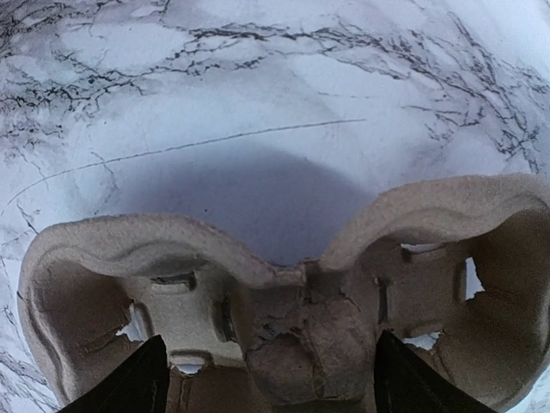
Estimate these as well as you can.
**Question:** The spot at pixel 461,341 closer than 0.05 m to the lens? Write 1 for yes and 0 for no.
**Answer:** 0

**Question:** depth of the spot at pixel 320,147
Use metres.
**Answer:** 0.115 m

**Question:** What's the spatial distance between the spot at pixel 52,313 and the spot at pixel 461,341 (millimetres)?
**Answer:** 167 mm

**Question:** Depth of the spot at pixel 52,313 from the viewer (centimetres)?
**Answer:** 7.8 cm

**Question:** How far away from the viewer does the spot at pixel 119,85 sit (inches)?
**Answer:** 4.5 in

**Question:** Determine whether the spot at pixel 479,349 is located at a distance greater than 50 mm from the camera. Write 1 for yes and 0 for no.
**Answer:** 1

